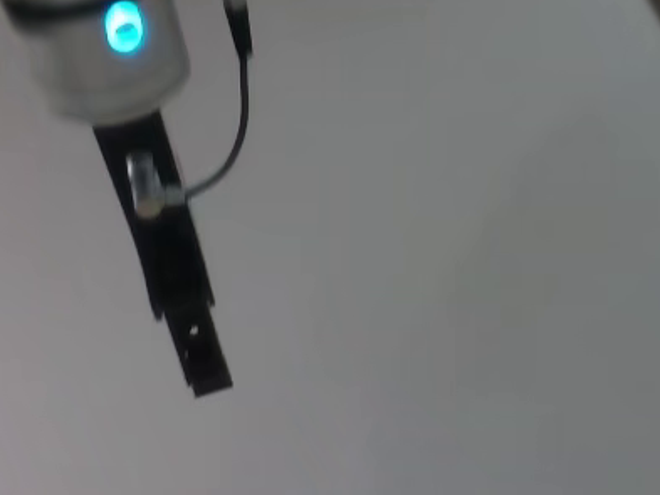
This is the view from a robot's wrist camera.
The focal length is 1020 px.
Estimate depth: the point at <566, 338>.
42.4cm

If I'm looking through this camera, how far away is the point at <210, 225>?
41.4cm

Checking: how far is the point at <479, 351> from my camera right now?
42.4cm

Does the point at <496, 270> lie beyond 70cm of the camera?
No

